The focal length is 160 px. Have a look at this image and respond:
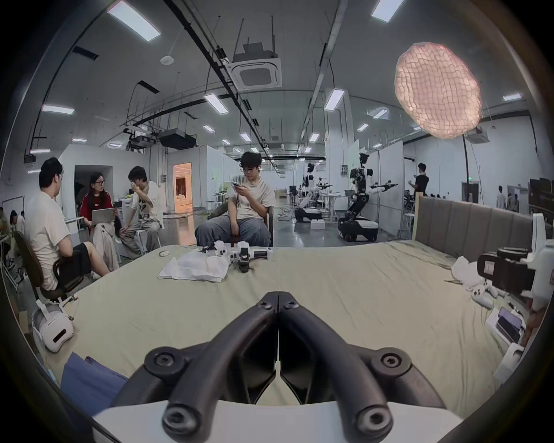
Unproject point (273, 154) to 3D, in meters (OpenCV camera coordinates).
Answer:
(-0.187, -3.374, 7.701)

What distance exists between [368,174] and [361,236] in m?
1.03

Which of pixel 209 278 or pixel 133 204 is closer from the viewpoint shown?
pixel 209 278

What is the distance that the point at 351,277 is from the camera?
0.64 m

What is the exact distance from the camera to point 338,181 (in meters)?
5.64

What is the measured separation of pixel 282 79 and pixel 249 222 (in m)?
6.00

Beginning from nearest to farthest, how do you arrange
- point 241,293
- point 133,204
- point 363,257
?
point 241,293, point 363,257, point 133,204

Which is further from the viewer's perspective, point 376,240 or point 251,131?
point 251,131

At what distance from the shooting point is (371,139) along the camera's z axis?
6702 mm

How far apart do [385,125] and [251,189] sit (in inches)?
326.00

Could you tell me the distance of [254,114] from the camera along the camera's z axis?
21.437ft

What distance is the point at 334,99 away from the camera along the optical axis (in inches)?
136.26

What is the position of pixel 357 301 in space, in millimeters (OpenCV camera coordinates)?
(274, 274, 474)

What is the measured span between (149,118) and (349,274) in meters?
6.93

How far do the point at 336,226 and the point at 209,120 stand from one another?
23.114 feet

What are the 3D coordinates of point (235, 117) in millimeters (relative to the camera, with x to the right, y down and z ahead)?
(-1855, -4605, 6121)

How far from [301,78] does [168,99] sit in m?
5.02

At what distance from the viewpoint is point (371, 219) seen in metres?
3.61

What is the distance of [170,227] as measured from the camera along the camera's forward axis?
4037 millimetres

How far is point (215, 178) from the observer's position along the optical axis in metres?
6.99

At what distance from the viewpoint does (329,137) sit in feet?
18.09

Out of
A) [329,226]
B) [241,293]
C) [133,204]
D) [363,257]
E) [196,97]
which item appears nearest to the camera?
[241,293]

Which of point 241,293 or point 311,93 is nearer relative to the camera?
point 241,293
